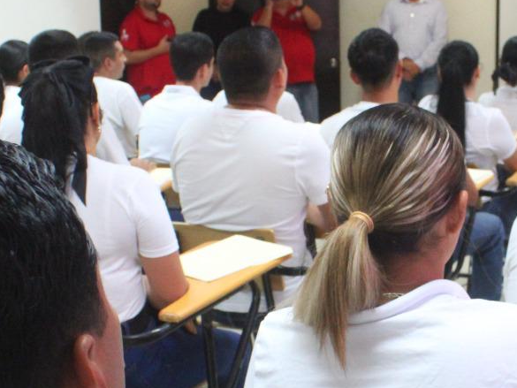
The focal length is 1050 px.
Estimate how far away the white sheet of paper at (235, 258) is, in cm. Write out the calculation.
Edges: (187, 277), (286, 245)
Real size: about 28.8 cm
Size in the image = sqrt((286 - 187)^2 + (277 - 245)^2) = 104 px
Depth = focal length * real size / size in the image = 1050 * 28.8 / 104 = 290.8 cm
